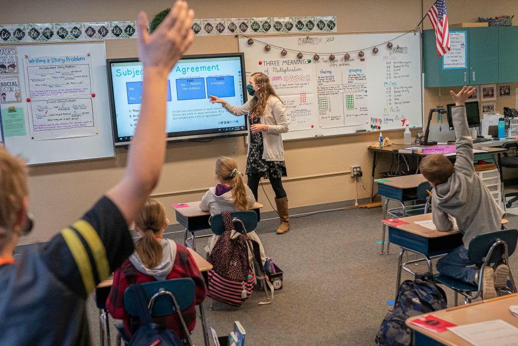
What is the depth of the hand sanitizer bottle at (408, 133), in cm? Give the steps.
Endpoints: (406, 123), (408, 144)
True span ≈ 26.7 cm
Apparent span = √((408 - 406)² + (144 - 123)²) = 21 px
Focal length ≈ 500 px
Distance from the camera = focal length × true span / apparent span = 500 × 26.7 / 21 = 635.7 cm
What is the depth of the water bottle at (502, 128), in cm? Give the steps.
Endpoints: (501, 118), (502, 138)
True span ≈ 26.4 cm
Apparent span = √((502 - 501)² + (138 - 118)²) = 20 px
Distance from the camera = focal length × true span / apparent span = 500 × 26.4 / 20 = 660.0 cm
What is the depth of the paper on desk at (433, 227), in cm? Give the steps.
Endpoints: (414, 223), (456, 222)
True span ≈ 26.2 cm
Apparent span = √((456 - 414)² + (223 - 222)²) = 42 px
Distance from the camera = focal length × true span / apparent span = 500 × 26.2 / 42 = 311.9 cm
